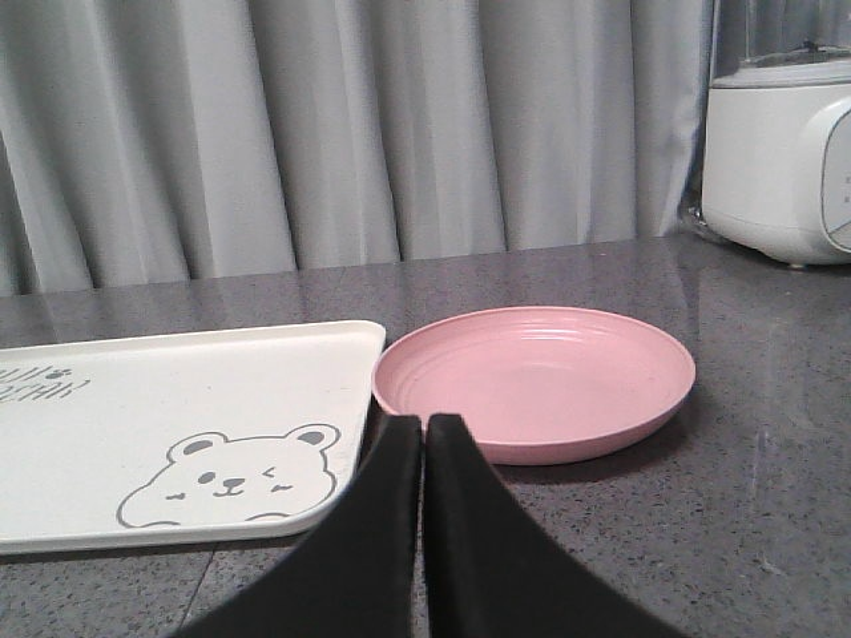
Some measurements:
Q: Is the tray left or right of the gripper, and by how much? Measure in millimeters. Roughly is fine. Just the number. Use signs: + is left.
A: 162
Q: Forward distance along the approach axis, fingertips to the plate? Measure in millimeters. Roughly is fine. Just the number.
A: 292
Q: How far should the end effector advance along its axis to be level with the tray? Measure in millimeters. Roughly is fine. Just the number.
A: 277
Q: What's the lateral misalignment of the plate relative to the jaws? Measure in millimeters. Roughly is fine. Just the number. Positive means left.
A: -79
